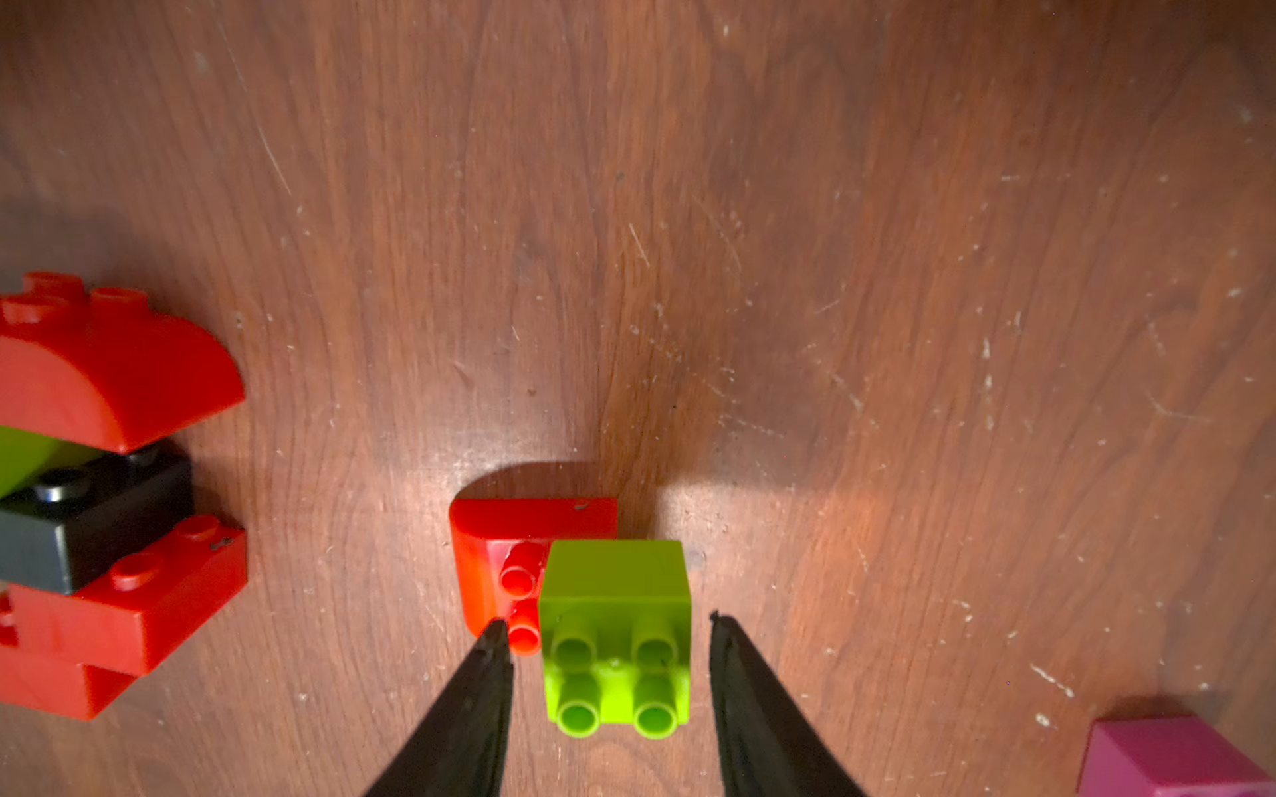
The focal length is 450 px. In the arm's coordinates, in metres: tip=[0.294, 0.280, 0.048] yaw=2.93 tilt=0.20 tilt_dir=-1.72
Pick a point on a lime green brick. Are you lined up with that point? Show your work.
Lime green brick: pixel (615, 621)
Going straight down, the gripper lands at: (618, 646)
Offset right in the picture ≈ -0.001 m
Offset up in the picture ≈ 0.010 m
Picture right, in the arm's axes = (cos(yaw), sin(yaw)) = (cos(2.93), sin(2.93)) = (-0.978, 0.210)
Picture up, in the arm's axes = (-sin(yaw), cos(yaw)) = (-0.210, -0.978)
Move = offset right · picture right + offset up · picture up = -0.001 · (-0.978, 0.210) + 0.010 · (-0.210, -0.978) = (-0.001, -0.010) m
Target = tip + move = (0.294, 0.280) + (-0.001, -0.010) = (0.293, 0.270) m
Length of the move = √((-0.001)² + (-0.010)²) = 0.010 m
Lined up (within 0.02 m)? 0.010 < 0.02, so yes
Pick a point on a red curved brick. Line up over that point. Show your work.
Red curved brick: pixel (497, 546)
Going straight down, the gripper lands at: (618, 646)
Offset right in the picture ≈ -0.031 m
Offset up in the picture ≈ 0.008 m
Picture right, in the arm's axes = (cos(yaw), sin(yaw)) = (cos(2.93), sin(2.93)) = (-0.978, 0.210)
Picture up, in the arm's axes = (-sin(yaw), cos(yaw)) = (-0.210, -0.978)
Move = offset right · picture right + offset up · picture up = -0.031 · (-0.978, 0.210) + 0.008 · (-0.210, -0.978) = (0.029, -0.014) m
Target = tip + move = (0.294, 0.280) + (0.029, -0.014) = (0.323, 0.266) m
Length of the move = √(0.029² + (-0.014)²) = 0.032 m
Lined up already (within 0.02 m)? 0.032 ≥ 0.02, so no
